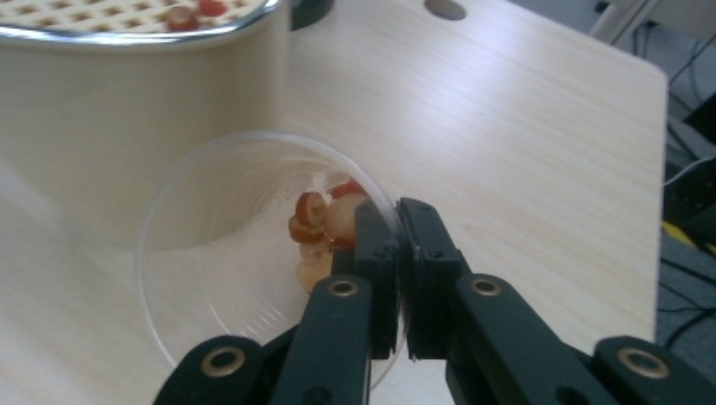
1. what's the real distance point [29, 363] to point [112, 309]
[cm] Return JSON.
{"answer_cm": 3.6}
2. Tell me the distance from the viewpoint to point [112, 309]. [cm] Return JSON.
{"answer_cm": 18.4}
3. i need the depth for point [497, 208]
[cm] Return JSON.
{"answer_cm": 26.2}
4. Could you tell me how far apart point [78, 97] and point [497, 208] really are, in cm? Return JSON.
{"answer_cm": 24.1}
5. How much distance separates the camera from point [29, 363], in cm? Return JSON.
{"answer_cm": 16.6}
